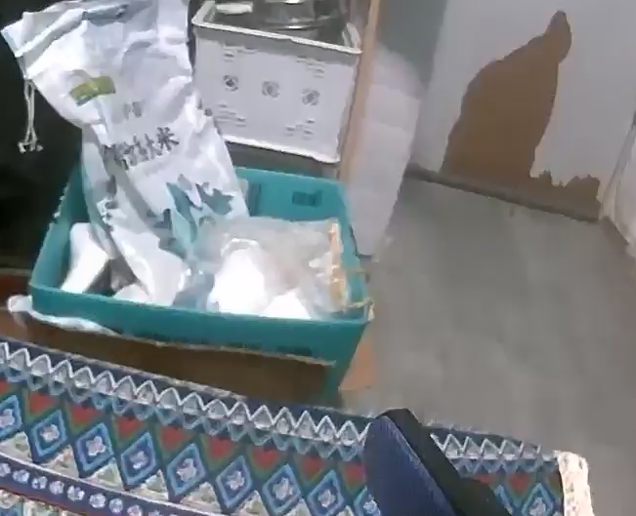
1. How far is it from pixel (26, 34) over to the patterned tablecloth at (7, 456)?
about 15.7 in
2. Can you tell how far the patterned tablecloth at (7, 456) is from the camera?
about 14.8 in
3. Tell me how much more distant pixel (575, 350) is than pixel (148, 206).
about 26.0 in
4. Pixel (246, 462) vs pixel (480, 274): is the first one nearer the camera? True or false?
true
